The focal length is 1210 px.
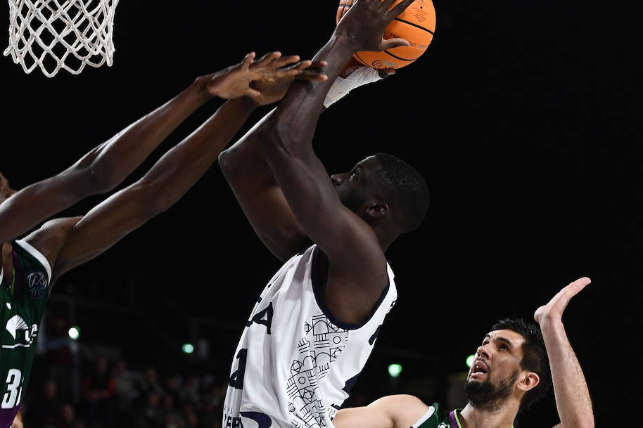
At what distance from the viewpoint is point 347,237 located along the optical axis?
11.7 feet

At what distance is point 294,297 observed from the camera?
371cm

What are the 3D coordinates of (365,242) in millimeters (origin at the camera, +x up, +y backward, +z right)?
(-84, -3611, 130)

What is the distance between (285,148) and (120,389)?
10.8 meters

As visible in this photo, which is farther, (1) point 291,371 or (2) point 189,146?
(2) point 189,146

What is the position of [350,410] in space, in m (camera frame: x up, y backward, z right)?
(-0.77, -4.76, 0.11)

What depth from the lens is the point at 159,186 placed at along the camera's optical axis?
436 cm

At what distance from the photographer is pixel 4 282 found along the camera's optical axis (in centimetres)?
413

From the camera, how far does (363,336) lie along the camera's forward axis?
3739 millimetres

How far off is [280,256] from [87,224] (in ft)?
2.55

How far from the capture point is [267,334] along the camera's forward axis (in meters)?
3.69

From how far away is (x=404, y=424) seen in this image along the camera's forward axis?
4905 mm

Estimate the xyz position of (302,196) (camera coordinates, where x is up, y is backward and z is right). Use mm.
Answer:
(51, -3553, -55)

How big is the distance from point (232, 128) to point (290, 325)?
85 centimetres

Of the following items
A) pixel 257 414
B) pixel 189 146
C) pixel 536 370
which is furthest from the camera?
pixel 536 370

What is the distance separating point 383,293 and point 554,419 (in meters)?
15.9

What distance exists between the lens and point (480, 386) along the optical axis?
16.1 ft

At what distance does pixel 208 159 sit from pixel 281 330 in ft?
2.86

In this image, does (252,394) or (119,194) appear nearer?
(252,394)

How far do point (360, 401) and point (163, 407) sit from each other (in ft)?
11.7

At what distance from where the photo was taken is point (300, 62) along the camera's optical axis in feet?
12.6

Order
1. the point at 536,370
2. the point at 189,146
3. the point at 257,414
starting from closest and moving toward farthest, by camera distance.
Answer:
1. the point at 257,414
2. the point at 189,146
3. the point at 536,370
